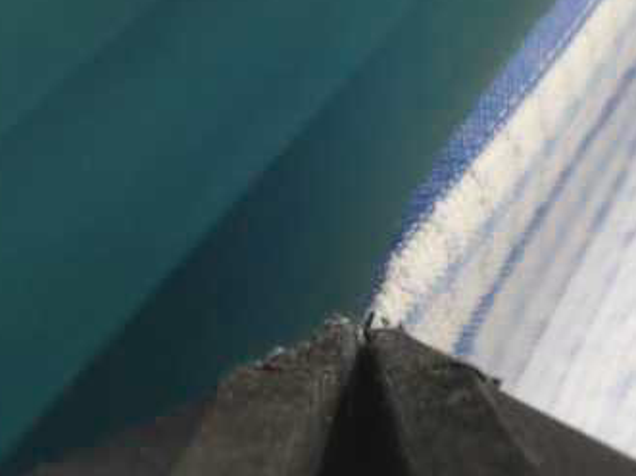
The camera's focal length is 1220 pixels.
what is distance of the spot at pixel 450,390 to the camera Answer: 5.0 inches.
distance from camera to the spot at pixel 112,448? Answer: 4.3 inches.
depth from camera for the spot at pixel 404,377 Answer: 5.3 inches.
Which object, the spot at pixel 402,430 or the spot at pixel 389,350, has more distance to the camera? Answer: The spot at pixel 389,350.
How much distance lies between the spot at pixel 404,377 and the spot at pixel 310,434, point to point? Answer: 0.8 inches.
